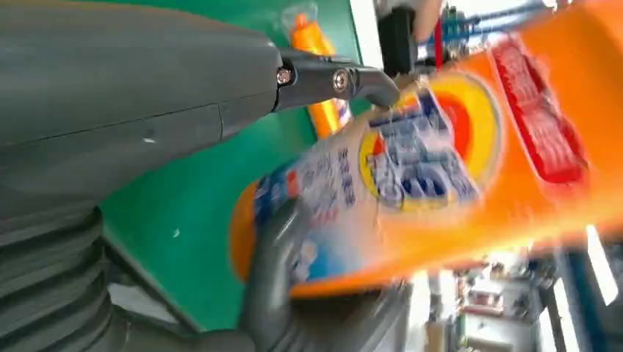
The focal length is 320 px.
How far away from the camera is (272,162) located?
50.9cm
